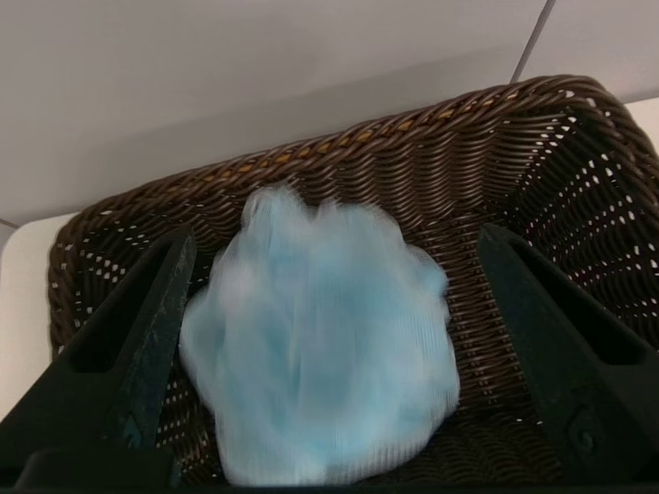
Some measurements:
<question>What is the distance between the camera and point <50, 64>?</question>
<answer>0.204 m.</answer>
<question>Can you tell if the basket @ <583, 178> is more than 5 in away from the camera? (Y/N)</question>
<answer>Y.</answer>
